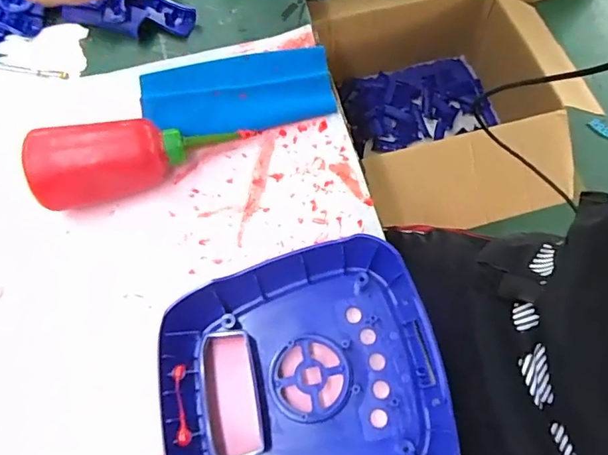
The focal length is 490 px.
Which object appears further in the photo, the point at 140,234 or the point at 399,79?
the point at 399,79

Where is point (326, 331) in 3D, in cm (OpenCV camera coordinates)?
(1.7, 7.5, 36.3)

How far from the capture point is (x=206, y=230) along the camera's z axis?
404 mm

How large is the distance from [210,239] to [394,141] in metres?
0.903

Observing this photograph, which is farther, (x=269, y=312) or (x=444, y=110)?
(x=444, y=110)

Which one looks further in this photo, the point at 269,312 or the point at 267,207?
the point at 267,207

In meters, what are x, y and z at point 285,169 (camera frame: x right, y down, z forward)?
(-0.016, -0.051, 0.424)

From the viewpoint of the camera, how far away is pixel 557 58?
3.367 feet

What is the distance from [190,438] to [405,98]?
108.4 cm

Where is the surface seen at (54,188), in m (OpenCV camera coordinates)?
(-0.188, -0.030, 0.380)

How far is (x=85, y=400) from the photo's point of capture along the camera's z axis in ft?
1.230

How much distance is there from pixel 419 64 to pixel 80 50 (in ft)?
3.187

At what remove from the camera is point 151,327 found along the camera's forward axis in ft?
1.241

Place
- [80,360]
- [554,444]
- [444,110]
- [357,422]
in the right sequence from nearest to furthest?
1. [357,422]
2. [80,360]
3. [554,444]
4. [444,110]

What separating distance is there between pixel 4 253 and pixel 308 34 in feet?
1.079

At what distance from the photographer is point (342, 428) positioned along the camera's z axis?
1.116 feet

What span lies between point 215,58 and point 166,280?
0.223m

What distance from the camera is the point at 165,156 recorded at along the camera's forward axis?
0.402 metres

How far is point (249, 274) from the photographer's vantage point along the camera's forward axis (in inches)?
14.17

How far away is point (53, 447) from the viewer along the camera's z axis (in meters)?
0.368

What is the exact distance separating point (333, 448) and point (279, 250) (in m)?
0.146

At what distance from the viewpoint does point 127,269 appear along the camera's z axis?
397 mm

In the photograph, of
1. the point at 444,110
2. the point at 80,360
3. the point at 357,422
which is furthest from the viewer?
the point at 444,110
